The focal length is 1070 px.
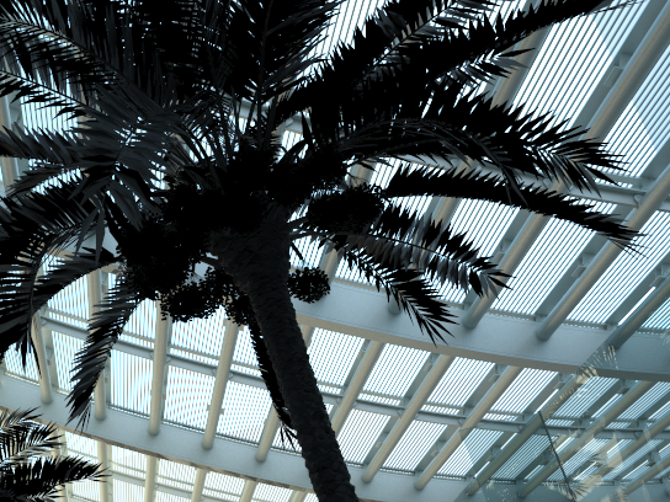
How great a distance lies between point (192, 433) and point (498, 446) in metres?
13.1

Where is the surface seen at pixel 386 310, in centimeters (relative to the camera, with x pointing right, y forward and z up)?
(63, 1340, -74)

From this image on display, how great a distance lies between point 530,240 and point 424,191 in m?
4.50

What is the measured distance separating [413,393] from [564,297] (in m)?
4.00

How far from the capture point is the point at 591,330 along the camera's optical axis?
13810mm

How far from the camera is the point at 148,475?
20.2 metres

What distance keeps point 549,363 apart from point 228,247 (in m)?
7.48

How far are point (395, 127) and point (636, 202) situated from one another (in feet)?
17.3

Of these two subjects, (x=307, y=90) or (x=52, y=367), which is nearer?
(x=307, y=90)

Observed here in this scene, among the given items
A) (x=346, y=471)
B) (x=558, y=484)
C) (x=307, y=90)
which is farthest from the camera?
(x=307, y=90)

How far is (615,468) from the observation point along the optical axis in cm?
550

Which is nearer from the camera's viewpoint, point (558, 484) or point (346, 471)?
point (558, 484)

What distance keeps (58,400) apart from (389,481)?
5.98 m

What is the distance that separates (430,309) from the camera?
8844mm

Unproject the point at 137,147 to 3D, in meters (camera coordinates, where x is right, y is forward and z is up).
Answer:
(-0.96, 5.34, 0.49)

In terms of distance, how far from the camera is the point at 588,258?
41.1 feet

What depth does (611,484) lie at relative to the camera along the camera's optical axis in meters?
5.55

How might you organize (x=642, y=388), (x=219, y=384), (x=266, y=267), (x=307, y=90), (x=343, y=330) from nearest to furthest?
(x=642, y=388) → (x=266, y=267) → (x=307, y=90) → (x=343, y=330) → (x=219, y=384)

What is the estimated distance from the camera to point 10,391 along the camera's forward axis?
719 inches

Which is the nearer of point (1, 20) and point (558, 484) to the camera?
point (1, 20)

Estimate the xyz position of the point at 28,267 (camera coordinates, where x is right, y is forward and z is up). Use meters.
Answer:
(-1.61, 5.68, -0.09)

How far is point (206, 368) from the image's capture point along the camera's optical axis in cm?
1599

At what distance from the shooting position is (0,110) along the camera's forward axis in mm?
11550
